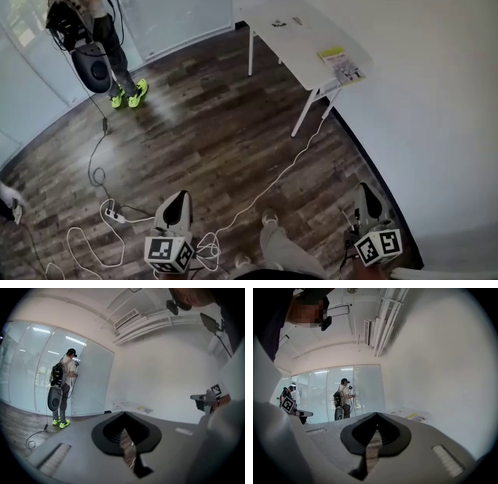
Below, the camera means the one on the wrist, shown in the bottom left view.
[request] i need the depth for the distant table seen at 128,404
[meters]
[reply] About 1.131 m.
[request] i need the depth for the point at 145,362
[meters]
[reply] About 1.385 m.
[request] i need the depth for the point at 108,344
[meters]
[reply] About 1.732 m.
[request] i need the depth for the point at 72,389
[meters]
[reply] About 1.203 m.
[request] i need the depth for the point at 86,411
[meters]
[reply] About 1.505 m.
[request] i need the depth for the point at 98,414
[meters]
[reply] About 1.781 m.
